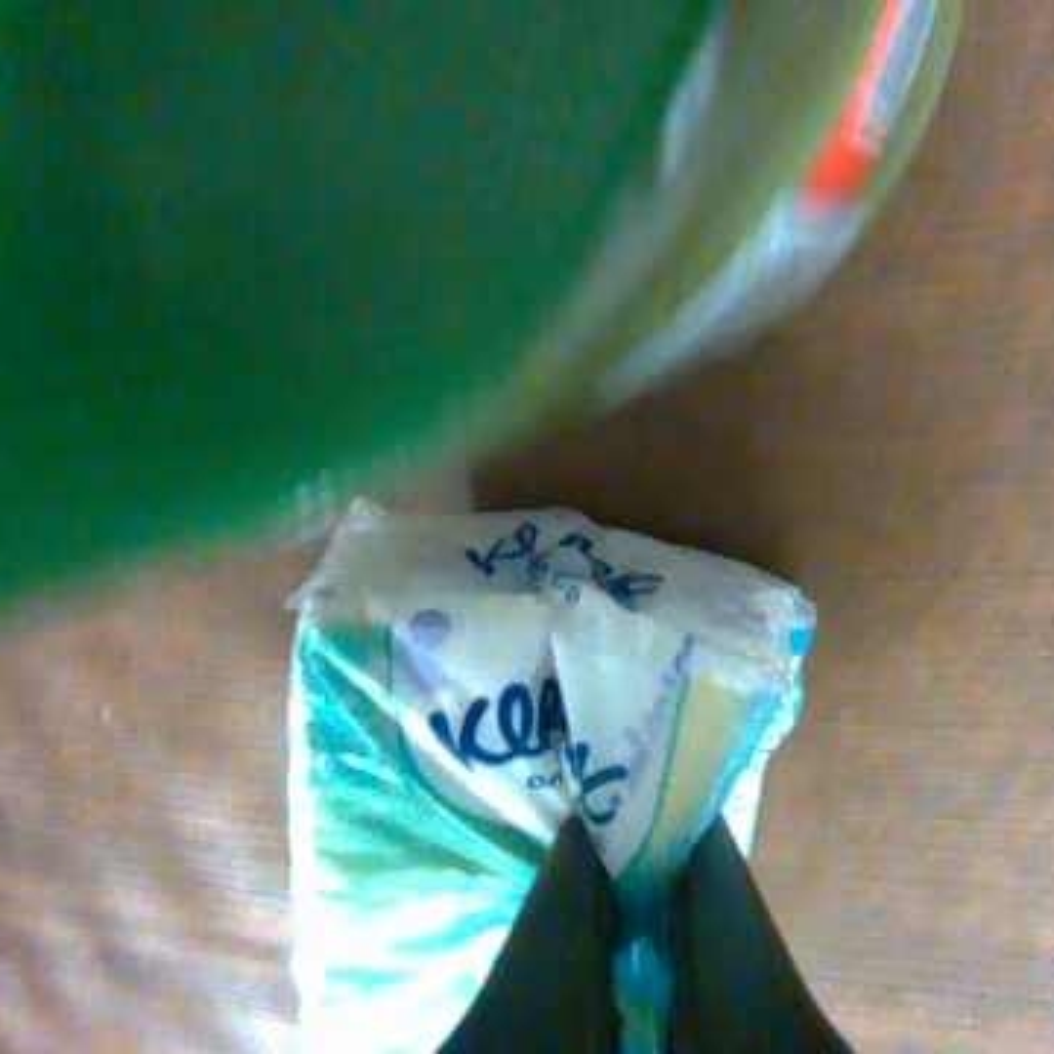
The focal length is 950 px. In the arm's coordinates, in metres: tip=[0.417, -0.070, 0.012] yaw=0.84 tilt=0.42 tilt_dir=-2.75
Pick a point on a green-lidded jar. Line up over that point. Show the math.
Green-lidded jar: at (168, 259)
Where the gripper would land: (702, 778)
Gap right in the image ≈ -0.061 m
Gap up in the image ≈ 0.059 m
Image right, in the arm's axes = (cos(yaw), sin(yaw)) = (cos(0.84), sin(0.84)) = (0.667, 0.745)
Image up, in the arm's axes = (-sin(yaw), cos(yaw)) = (-0.745, 0.667)
Move = gap right × image right + gap up × image up = -0.061 × (0.667, 0.745) + 0.059 × (-0.745, 0.667) = (-0.085, -0.006) m
Goal = tip + move = (0.417, -0.070) + (-0.085, -0.006) = (0.332, -0.076) m
Distance to move = √((-0.085)² + (-0.006)²) = 0.085 m
Lined up already (within 0.02 m)? 0.085 ≥ 0.02, so no
